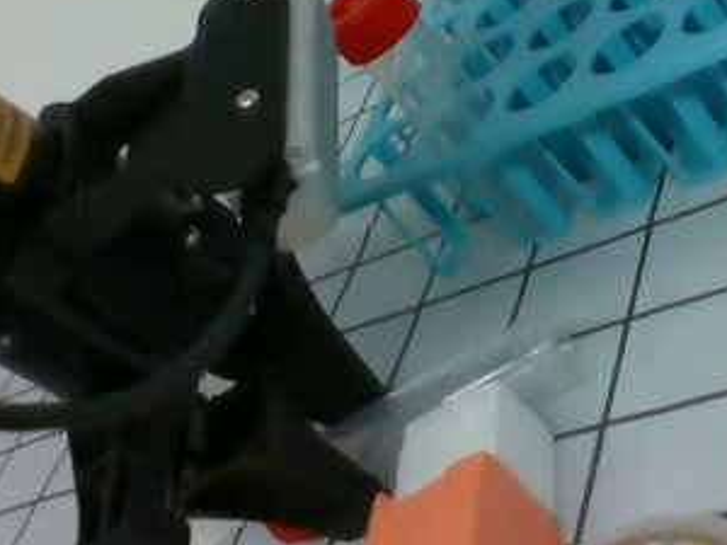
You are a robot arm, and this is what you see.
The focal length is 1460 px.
1. So how far away from us is the surface at column 430, row 543 in this picture?
A: 19.9 centimeters
B: 63.0 centimeters
C: 35.4 centimeters
C
2. Depth of the surface at column 541, row 117 from the viewer?
A: 42.4 centimeters
B: 9.4 centimeters
C: 19.9 centimeters
D: 4.4 centimeters
A
3. For this image, determine the depth of the surface at column 495, row 507.
A: 13.3 centimeters
B: 35.7 centimeters
C: 21.8 centimeters
D: 58.5 centimeters
B
